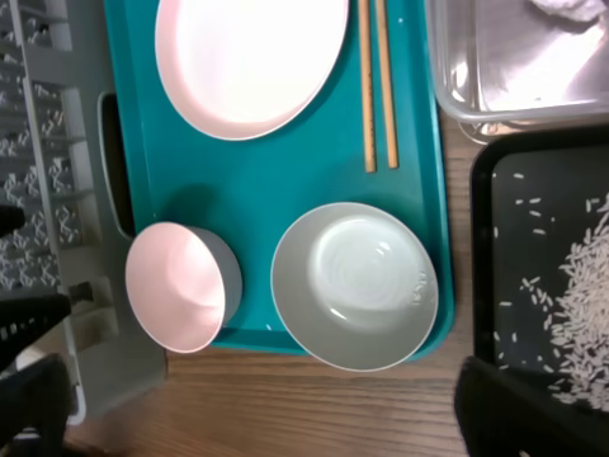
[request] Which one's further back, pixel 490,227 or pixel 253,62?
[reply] Pixel 253,62
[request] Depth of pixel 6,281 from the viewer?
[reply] 0.529 m
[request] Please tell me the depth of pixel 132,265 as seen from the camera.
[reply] 0.384 m
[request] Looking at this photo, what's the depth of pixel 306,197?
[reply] 0.347 m
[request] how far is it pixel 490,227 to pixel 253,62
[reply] 0.229 m
